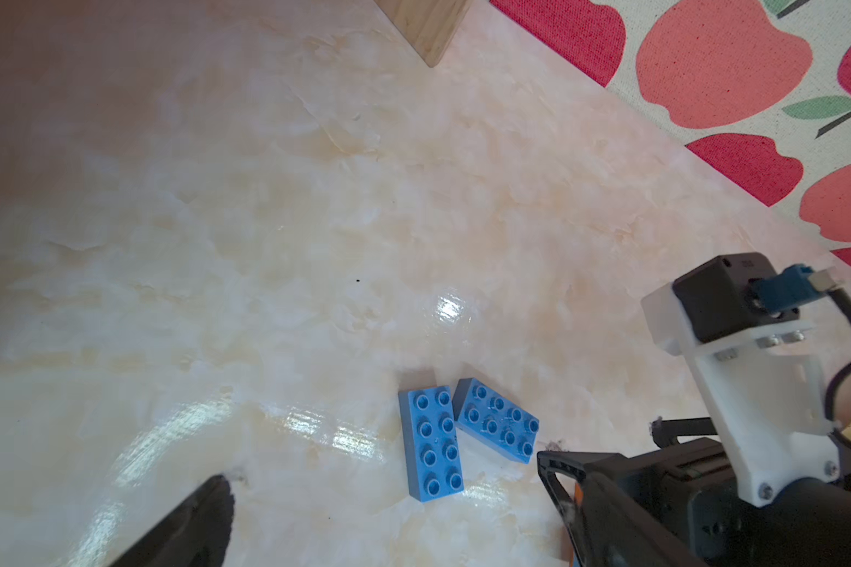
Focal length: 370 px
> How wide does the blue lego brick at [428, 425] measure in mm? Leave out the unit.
34
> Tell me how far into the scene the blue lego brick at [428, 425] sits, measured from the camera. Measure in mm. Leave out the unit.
242
